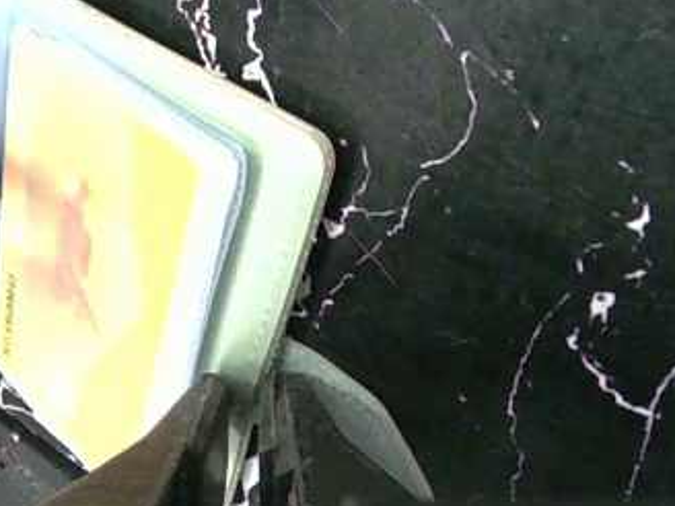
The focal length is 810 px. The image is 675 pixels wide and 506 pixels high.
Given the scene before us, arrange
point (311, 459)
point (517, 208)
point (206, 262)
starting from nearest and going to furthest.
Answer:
point (311, 459) < point (517, 208) < point (206, 262)

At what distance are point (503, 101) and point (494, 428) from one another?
5.2cm

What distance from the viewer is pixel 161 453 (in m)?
0.10

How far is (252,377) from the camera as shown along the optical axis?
14.6 cm

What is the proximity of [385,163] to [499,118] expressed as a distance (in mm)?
20

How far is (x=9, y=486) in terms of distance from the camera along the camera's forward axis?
0.23m

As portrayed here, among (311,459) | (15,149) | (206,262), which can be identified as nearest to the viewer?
(311,459)

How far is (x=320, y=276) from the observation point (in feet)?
0.46

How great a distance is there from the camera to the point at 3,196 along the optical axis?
0.548 feet

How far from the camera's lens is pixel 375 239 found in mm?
132

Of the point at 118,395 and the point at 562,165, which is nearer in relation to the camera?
the point at 562,165

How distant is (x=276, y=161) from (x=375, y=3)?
28mm

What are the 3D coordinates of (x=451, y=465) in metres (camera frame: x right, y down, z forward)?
(0.020, 0.037, 0.139)

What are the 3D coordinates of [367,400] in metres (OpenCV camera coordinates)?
(0.005, 0.026, 0.143)

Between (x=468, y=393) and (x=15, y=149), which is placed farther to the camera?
(x=15, y=149)

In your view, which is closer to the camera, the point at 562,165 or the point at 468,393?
the point at 562,165

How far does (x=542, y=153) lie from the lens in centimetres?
11.3

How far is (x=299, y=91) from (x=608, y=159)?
49mm

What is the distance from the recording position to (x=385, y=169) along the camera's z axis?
0.13 m

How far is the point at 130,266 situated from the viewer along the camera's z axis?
0.489ft

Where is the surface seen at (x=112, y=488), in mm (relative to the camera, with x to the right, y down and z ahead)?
(-24, 26, 85)

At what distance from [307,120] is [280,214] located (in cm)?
1.6

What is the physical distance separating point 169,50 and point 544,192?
69mm
